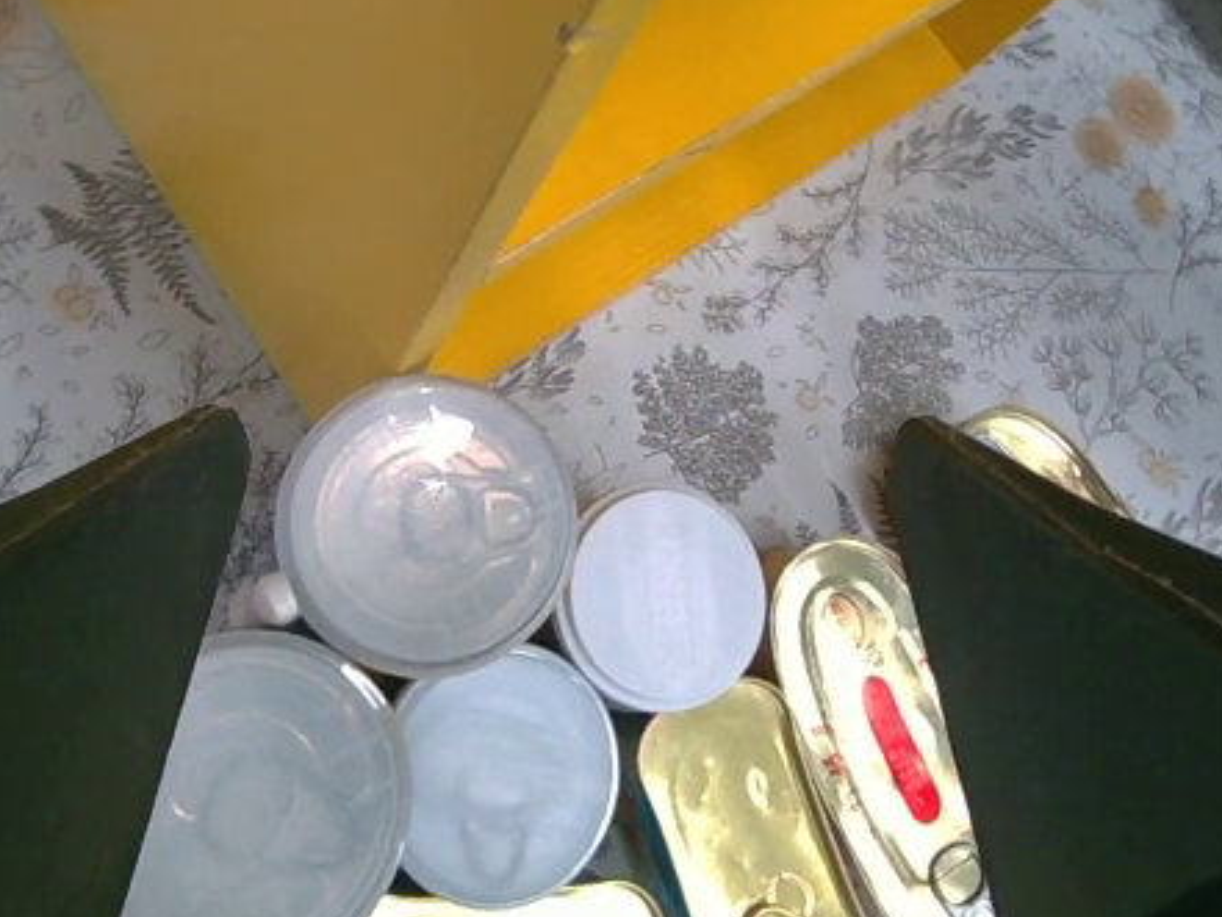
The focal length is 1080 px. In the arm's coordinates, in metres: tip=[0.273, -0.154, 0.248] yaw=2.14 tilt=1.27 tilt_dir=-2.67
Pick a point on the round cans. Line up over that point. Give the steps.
Round cans: at (425, 524)
Where the gripper would land: (429, 546)
Error right in the image ~ -0.001 m
Error up in the image ~ 0.004 m
Image right, in the arm's axes = (cos(yaw), sin(yaw)) = (cos(2.14), sin(2.14)) = (-0.539, 0.842)
Image up, in the arm's axes = (-sin(yaw), cos(yaw)) = (-0.842, -0.539)
Move = error right * image right + error up * image up = -0.001 * (-0.539, 0.842) + 0.004 * (-0.842, -0.539) = (-0.003, -0.003) m
Target = tip + move = (0.273, -0.154) + (-0.003, -0.003) = (0.270, -0.157) m
Length of the move = sqrt((-0.003)**2 + (-0.003)**2) = 0.004 m
Lined up before moving (within 0.02 m)? 0.004 < 0.02, so yes
